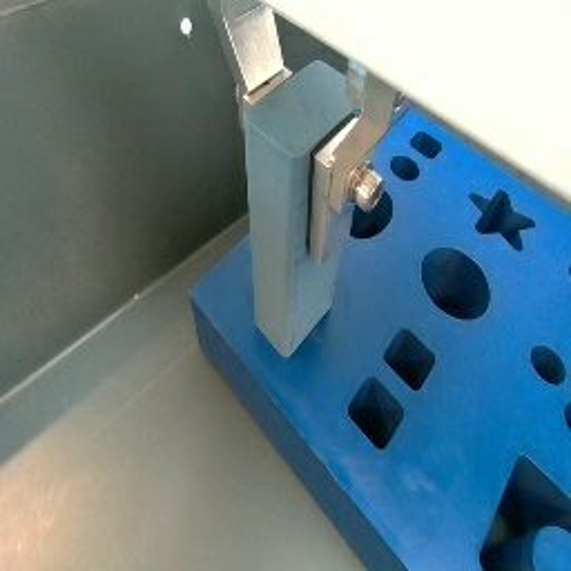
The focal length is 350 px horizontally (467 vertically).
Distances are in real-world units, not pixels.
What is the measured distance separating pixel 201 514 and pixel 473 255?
20.7cm

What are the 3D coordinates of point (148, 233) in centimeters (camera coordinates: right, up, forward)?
(-9.4, 2.8, 24.9)

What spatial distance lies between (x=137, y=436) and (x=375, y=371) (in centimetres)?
14.6

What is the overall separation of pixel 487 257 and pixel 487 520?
0.125 m

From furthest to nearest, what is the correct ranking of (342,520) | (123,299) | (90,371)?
(123,299) → (90,371) → (342,520)

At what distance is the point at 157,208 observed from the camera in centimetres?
24.8

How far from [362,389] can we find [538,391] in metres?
0.095

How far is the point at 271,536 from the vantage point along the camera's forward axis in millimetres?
191

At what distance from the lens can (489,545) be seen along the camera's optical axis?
0.622 feet

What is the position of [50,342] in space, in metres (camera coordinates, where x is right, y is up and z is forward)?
(-0.151, -0.028, 0.228)

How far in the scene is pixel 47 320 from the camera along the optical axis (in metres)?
0.222

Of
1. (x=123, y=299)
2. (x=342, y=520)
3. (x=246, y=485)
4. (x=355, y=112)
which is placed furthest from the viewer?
(x=123, y=299)

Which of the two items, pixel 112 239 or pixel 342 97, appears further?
pixel 112 239

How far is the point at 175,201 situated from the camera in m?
0.256

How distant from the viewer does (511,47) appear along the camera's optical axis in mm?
57

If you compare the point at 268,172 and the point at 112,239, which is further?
the point at 112,239

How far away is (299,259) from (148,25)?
152mm

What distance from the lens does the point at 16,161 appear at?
0.608 ft

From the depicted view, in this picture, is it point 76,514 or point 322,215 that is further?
point 76,514

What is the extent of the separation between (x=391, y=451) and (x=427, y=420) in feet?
0.078

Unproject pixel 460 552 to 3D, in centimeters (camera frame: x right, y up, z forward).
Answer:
(7.8, -8.6, 14.9)

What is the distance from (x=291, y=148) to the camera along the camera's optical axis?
11.3 cm

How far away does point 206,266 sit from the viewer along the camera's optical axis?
0.902 feet
